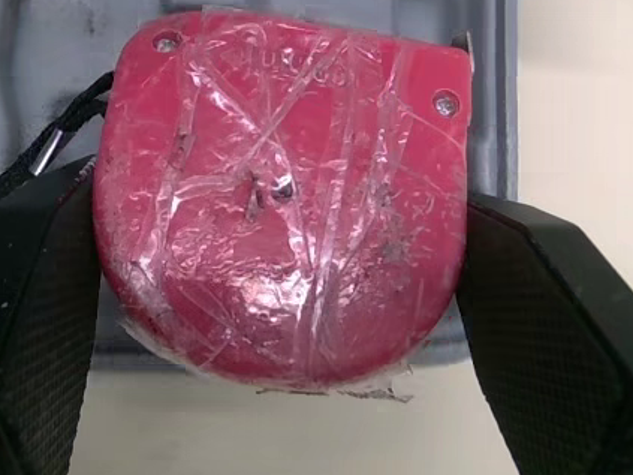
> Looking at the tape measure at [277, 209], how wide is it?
The tape measure at [277, 209]: about 5.6 centimeters.
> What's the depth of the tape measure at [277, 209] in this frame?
8.4 centimeters, roughly.
